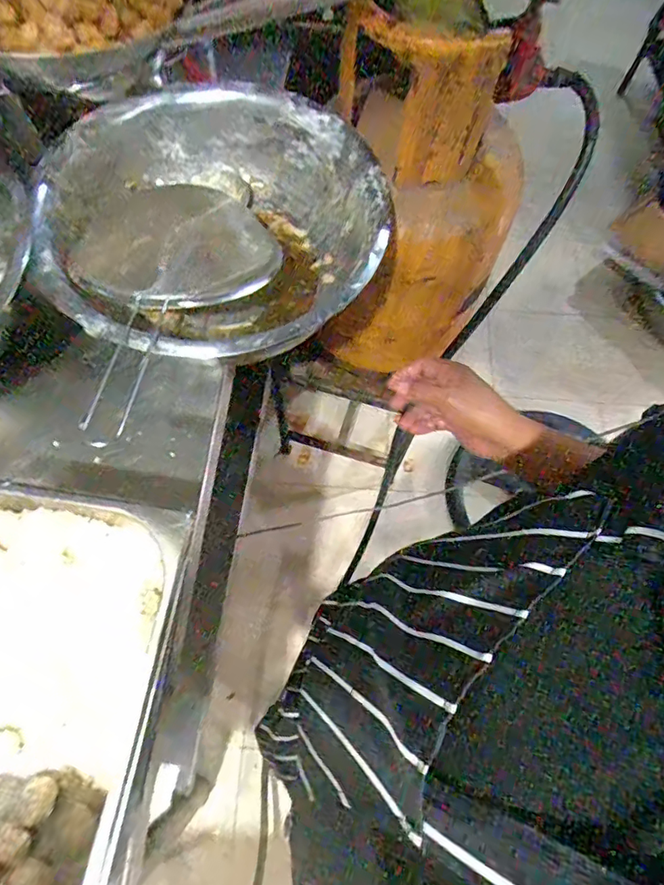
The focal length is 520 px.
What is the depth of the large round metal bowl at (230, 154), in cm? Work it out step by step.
Opposite edges: (32, 221), (394, 221)
Physical span ≈ 39.1 cm
Apparent span = 394 - 32 = 362 px
Distance from the camera = focal length × physical span / apparent span = 520 × 39.1 / 362 = 56.2 cm
